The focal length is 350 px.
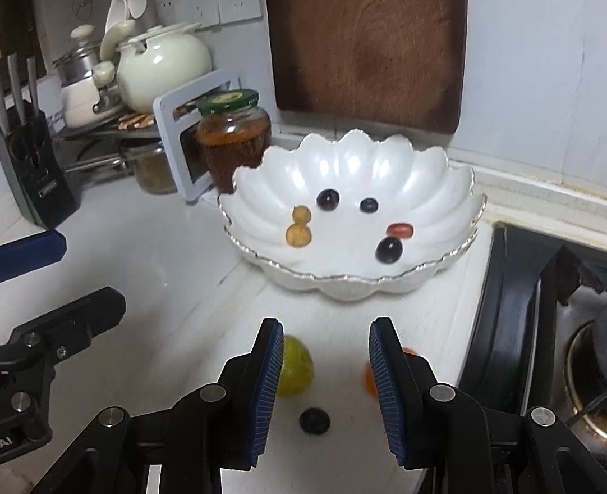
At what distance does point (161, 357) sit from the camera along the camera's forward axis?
298 millimetres

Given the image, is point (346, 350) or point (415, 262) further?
point (415, 262)

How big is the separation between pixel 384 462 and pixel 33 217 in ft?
2.199

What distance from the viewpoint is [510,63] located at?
310 mm

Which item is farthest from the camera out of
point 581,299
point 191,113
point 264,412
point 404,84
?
point 191,113

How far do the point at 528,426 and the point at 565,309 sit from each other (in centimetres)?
28.3

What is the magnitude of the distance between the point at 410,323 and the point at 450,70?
280 millimetres

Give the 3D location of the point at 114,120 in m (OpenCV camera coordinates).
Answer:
(-0.325, -0.210, 0.498)

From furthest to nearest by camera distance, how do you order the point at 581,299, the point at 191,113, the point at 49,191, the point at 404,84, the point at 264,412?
the point at 49,191, the point at 191,113, the point at 404,84, the point at 581,299, the point at 264,412

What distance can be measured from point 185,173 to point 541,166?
1.585 feet

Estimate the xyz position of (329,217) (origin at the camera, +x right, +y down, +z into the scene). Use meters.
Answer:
(0.032, -0.036, 0.421)

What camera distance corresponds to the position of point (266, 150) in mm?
443

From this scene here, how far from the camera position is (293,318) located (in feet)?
1.050

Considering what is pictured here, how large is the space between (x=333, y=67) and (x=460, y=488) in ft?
1.499

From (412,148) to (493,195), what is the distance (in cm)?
12.9

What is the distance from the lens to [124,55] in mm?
412

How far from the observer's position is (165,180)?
1.695ft

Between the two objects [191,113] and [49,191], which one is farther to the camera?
[49,191]

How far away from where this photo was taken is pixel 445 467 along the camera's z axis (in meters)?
0.053

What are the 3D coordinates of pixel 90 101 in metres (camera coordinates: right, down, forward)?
(-0.380, -0.249, 0.486)

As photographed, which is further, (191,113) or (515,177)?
(191,113)

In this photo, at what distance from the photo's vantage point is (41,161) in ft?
1.507

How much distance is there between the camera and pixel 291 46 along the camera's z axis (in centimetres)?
41.9
